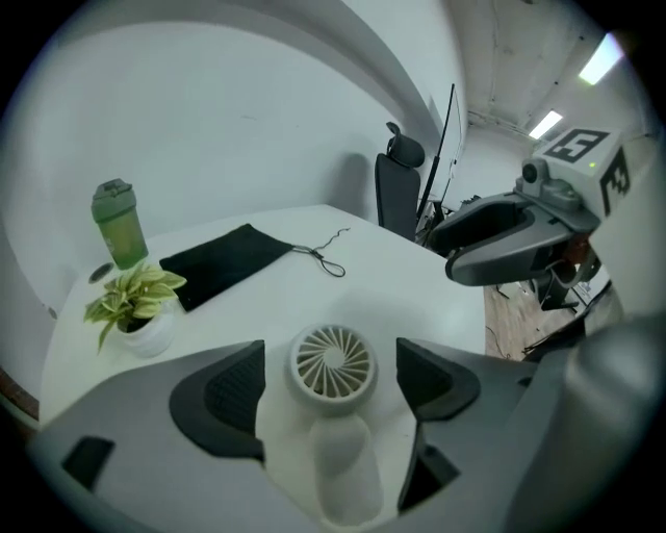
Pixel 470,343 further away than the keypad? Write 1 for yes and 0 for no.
can't see any keypad
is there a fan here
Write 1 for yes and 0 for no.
1
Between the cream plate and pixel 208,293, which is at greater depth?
not visible
